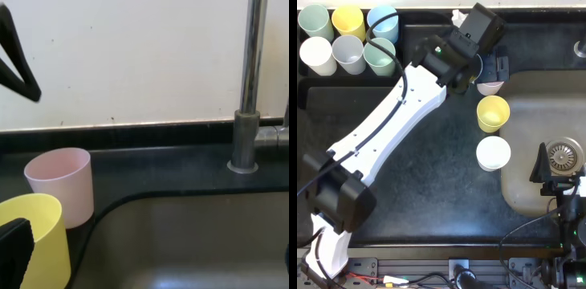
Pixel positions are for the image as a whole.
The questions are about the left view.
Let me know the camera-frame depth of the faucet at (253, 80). 36.9 cm
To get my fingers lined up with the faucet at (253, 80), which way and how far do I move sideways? 11.1 cm right
